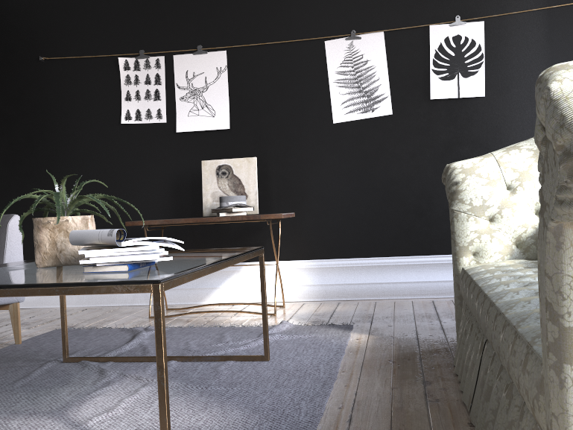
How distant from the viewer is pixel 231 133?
5393mm

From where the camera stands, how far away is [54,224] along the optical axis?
7.58 ft

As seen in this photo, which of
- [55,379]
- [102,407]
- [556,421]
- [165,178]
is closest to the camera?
[556,421]

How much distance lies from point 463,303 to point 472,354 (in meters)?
0.79

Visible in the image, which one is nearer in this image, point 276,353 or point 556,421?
point 556,421

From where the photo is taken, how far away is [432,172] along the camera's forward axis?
5.13 metres

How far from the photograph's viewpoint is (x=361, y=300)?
5183mm

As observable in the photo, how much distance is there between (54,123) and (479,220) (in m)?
3.88

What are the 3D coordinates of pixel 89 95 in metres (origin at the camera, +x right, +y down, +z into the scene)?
(-1.68, -1.02, 5.59)

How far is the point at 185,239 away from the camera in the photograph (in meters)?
5.47

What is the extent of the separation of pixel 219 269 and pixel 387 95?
124 inches

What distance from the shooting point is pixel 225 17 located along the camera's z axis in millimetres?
5385

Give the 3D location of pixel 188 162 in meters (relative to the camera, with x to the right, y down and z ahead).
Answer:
(-0.82, -0.43, 5.46)

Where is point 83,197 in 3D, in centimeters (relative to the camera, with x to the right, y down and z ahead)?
(-76, -7, 246)

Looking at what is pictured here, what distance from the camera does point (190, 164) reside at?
545 cm

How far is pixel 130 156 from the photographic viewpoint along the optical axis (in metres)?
5.54

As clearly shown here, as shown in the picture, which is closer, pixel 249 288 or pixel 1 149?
pixel 249 288

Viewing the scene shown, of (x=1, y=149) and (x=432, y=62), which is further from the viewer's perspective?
(x=1, y=149)

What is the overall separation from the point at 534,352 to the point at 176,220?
11.5 ft

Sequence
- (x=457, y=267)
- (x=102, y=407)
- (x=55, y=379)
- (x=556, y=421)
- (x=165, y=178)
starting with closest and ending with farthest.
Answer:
(x=556, y=421) < (x=102, y=407) < (x=55, y=379) < (x=457, y=267) < (x=165, y=178)

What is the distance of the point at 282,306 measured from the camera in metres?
4.99

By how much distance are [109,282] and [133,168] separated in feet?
12.6

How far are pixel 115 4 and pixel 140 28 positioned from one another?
1.02 feet
